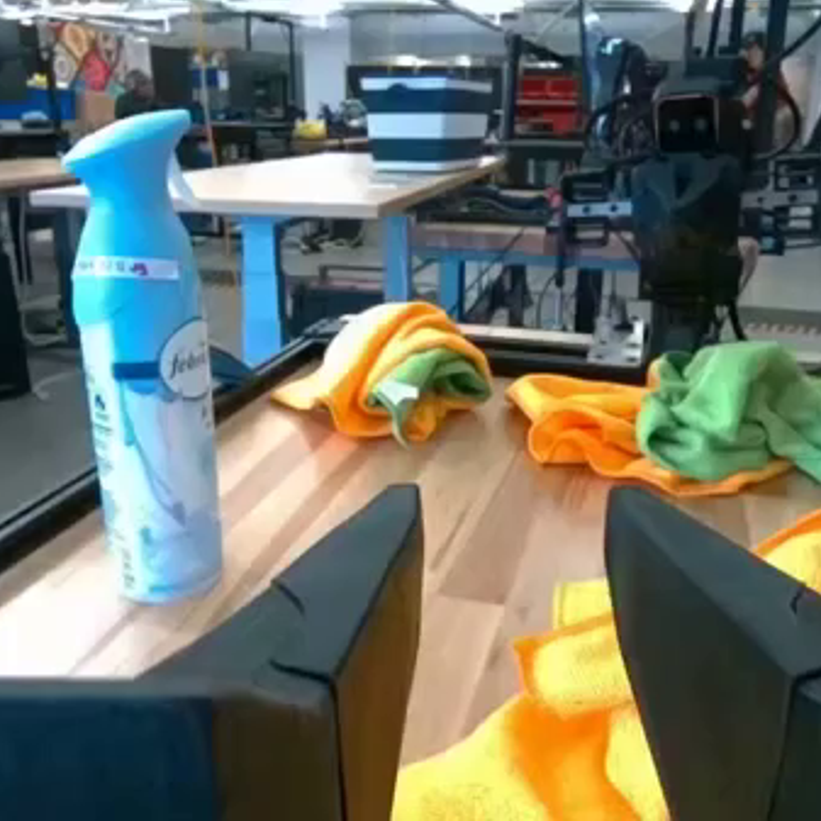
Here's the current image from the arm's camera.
Q: how far from the pale blue spray bottle are the gripper tips right now
Use cm. Tell me briefly.
A: Roughly 30.2 centimetres.
